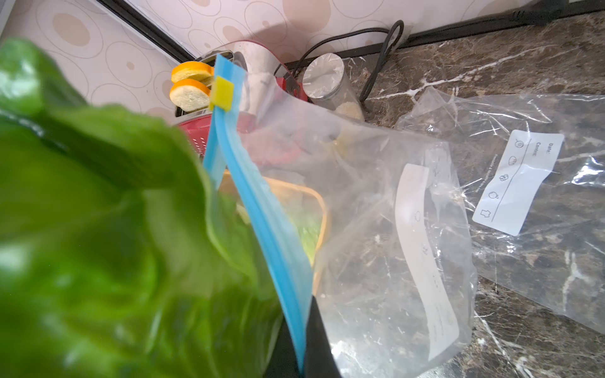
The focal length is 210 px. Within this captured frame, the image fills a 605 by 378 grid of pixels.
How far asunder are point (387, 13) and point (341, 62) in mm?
225

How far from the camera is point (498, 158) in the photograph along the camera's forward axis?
0.322 meters

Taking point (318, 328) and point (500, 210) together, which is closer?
point (318, 328)

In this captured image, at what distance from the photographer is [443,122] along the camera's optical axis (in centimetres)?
36.9

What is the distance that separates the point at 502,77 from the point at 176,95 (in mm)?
565

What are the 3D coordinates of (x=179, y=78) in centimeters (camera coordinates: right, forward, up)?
(-22.5, 38.9, 18.8)

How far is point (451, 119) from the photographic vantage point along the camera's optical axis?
36.5 centimetres

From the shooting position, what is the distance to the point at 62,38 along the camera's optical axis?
1.522ft

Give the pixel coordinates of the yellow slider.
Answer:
(222,93)

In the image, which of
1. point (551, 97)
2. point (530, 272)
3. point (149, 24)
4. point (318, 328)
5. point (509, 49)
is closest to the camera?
point (318, 328)

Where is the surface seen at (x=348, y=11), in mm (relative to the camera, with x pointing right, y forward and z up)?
(99, 440, 343)

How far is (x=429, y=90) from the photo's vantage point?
39.2 cm

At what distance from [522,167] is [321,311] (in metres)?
0.352

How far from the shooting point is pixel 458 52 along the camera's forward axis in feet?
1.249

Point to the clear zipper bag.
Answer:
[360, 213]

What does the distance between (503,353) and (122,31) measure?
0.980 metres

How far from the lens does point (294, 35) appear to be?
1.711 feet

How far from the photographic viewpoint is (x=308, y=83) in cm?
33.3

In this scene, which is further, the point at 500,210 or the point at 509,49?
the point at 509,49
